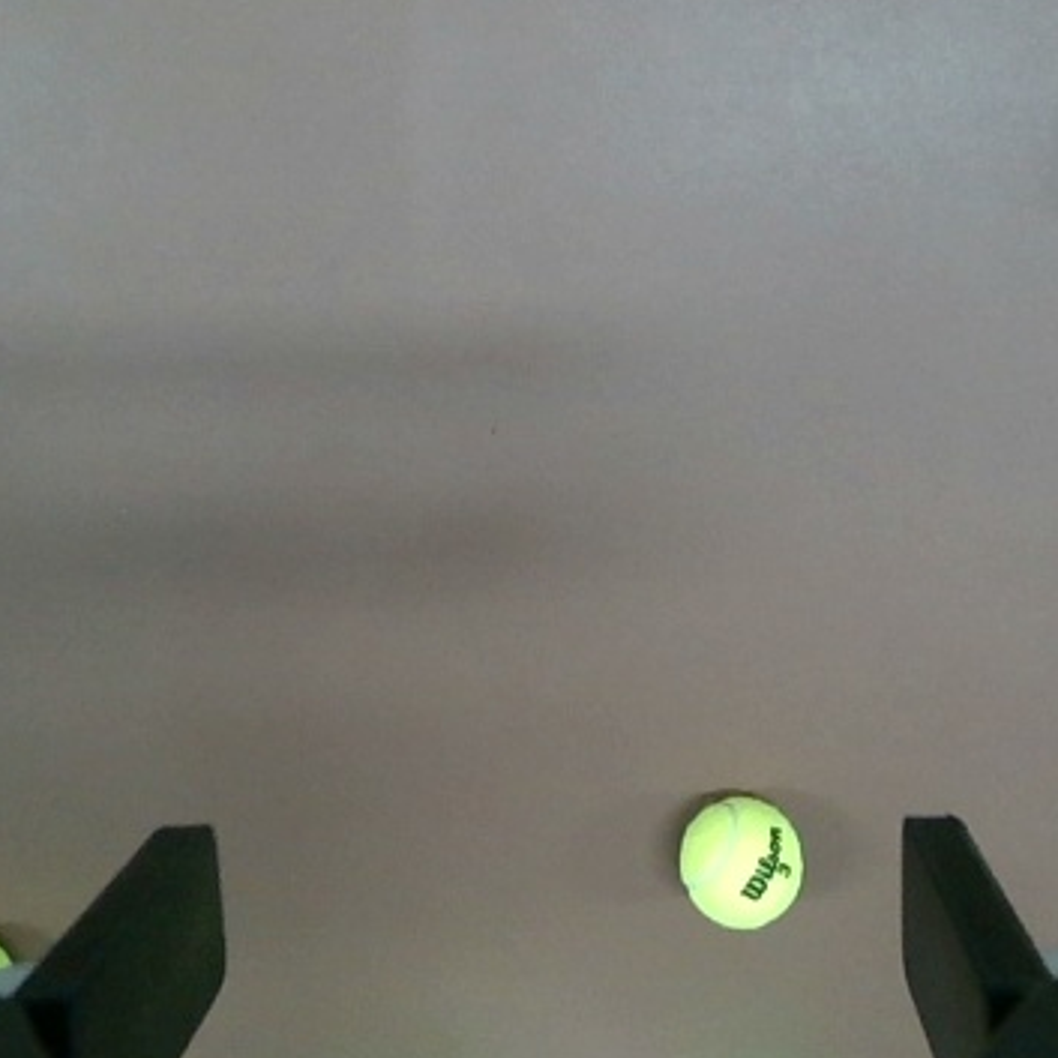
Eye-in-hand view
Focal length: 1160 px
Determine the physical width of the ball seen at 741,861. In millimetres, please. 68mm.
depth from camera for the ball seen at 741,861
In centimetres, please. 61.8cm.
